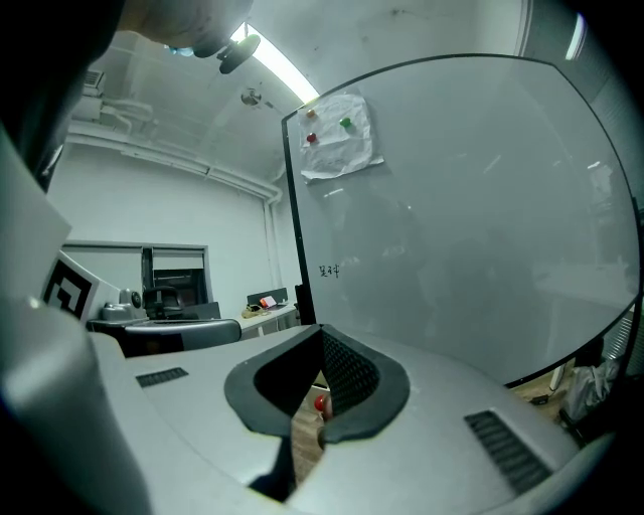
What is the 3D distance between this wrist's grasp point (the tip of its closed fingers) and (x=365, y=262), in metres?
0.221

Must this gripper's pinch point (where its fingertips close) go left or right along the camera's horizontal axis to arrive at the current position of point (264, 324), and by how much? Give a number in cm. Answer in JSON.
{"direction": "left", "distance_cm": 68.7}

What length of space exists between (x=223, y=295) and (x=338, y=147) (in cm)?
229.7

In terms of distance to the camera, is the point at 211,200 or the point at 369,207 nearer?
the point at 369,207

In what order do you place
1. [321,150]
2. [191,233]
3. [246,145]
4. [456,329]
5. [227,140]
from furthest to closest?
1. [246,145]
2. [227,140]
3. [191,233]
4. [321,150]
5. [456,329]

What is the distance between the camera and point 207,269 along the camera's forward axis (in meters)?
1.844

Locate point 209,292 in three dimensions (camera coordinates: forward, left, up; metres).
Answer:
(1.813, 1.570, -0.523)

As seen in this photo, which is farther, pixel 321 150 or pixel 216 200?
pixel 216 200

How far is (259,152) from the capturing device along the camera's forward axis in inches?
98.18

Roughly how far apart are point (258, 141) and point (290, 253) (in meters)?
2.167

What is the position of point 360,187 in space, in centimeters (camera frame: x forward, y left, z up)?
(30.6, -8.2, 14.4)

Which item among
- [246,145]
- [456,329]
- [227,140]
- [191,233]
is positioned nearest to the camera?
[456,329]

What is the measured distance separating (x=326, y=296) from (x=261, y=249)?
2.520 metres

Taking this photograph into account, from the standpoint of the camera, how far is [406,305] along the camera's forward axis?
0.863 ft

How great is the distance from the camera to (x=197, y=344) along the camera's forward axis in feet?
0.303

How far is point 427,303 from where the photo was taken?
245mm

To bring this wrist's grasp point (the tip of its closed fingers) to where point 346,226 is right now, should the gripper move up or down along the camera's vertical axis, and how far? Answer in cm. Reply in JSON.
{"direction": "up", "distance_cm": 11.3}

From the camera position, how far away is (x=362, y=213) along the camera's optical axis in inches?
12.01

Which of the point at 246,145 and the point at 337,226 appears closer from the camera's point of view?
the point at 337,226

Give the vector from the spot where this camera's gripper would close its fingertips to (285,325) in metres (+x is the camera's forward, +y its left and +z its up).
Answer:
(2.495, 0.671, -1.241)

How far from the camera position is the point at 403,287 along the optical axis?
0.876ft

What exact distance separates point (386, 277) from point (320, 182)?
0.869 feet

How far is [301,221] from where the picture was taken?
1.235 ft

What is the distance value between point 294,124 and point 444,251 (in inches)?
21.58

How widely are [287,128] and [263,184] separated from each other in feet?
8.103

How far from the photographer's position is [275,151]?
2577 millimetres

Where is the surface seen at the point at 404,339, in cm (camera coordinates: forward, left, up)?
(26.0, -16.3, -16.9)
